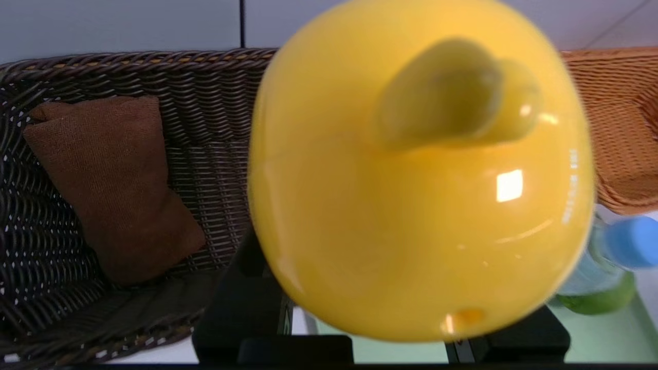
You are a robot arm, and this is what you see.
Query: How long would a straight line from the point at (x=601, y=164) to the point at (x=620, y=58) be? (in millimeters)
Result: 137 mm.
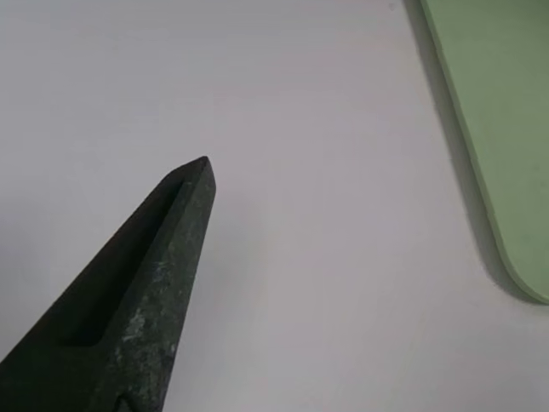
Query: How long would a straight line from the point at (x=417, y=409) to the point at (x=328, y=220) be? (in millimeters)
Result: 102 mm.
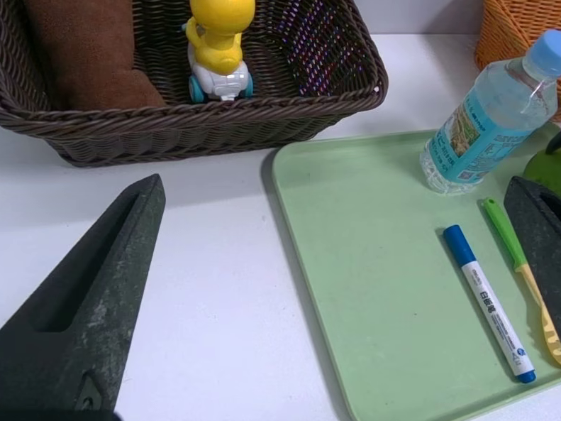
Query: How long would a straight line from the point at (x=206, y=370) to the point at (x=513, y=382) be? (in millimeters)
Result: 253 mm.
